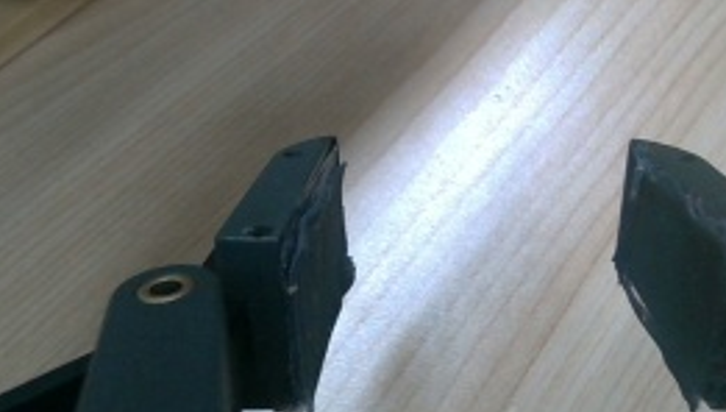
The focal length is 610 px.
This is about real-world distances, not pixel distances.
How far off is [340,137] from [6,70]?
10.5cm

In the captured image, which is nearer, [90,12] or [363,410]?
[363,410]

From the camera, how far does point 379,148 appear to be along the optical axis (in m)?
0.168

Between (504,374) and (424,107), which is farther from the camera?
(424,107)

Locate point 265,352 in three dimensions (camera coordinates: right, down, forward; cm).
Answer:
(-1.2, 1.9, 8.2)

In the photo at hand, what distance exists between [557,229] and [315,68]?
0.085 m

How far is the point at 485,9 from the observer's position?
18.4cm

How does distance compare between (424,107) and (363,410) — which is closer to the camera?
(363,410)

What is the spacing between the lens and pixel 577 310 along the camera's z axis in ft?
0.469

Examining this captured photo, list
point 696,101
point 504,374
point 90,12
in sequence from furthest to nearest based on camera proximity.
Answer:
point 90,12, point 696,101, point 504,374

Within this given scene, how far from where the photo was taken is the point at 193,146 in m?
0.176

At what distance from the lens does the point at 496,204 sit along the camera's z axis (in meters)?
0.157

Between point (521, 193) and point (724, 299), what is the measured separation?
88 mm

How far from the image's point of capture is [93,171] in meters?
0.177

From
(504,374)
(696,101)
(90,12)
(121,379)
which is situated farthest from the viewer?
(90,12)

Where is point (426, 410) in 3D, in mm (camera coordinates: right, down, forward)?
(15, 47, 139)

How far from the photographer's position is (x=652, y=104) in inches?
6.43

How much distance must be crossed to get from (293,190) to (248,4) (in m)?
0.123

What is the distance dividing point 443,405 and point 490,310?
0.025m

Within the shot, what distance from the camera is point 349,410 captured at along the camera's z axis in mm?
142

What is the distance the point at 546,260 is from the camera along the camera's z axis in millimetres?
149

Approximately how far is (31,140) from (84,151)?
0.055 feet

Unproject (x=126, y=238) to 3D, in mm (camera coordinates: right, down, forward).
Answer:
(-61, 8, 167)
